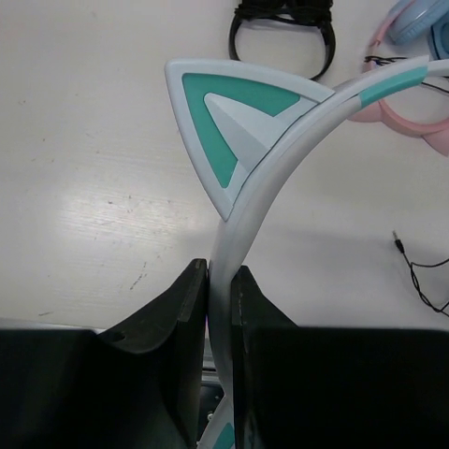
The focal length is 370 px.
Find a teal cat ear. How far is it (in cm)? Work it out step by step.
Pixel: (233, 116)
Endpoints: (168, 62), (271, 149)
Apparent span = sqrt((271 - 168)^2 + (149 - 62)^2) = 135 px
Actual span: about 3.8 cm
Distance = focal length * actual span / apparent span = 370 * 3.8 / 135 = 10.4 cm
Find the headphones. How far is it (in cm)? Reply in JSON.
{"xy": [308, 13], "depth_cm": 50.5}
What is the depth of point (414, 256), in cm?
53.7
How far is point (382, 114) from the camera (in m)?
0.529
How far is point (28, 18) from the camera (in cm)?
47.8
